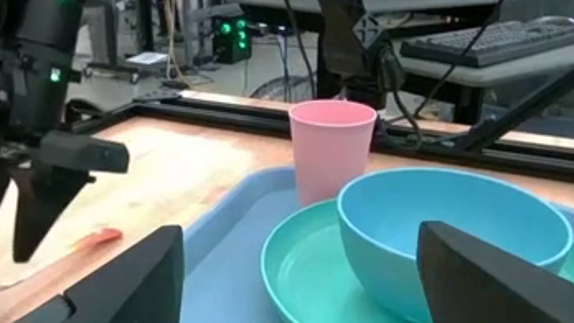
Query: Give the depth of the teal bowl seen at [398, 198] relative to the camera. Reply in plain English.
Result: The depth is 43.3 cm.
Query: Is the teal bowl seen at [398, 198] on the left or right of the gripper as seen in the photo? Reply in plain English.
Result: That's right.
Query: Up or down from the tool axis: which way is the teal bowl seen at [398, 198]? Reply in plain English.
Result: Move the gripper down.
